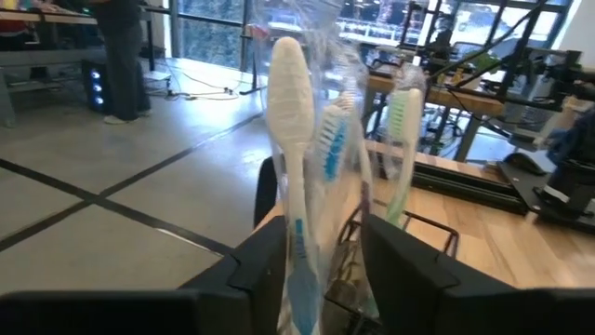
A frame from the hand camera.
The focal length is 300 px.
the holder near (428, 232) left-right relation to gripper: right
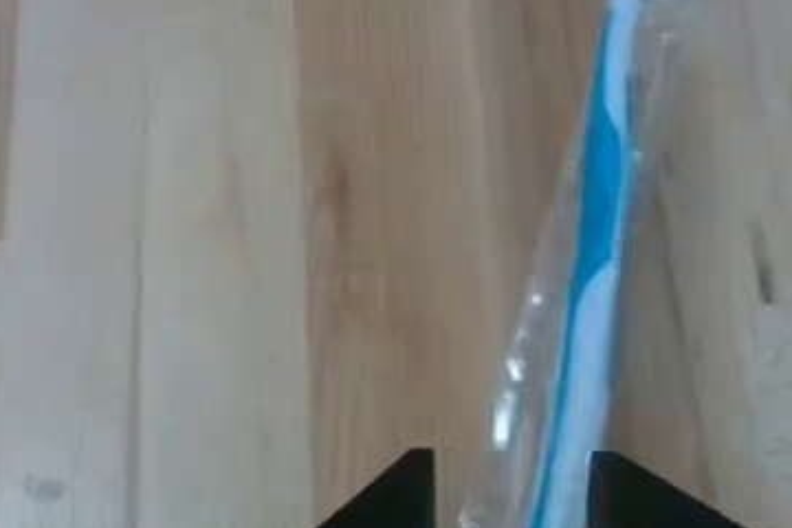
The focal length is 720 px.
the brush near (573, 397) left-right relation to gripper: right
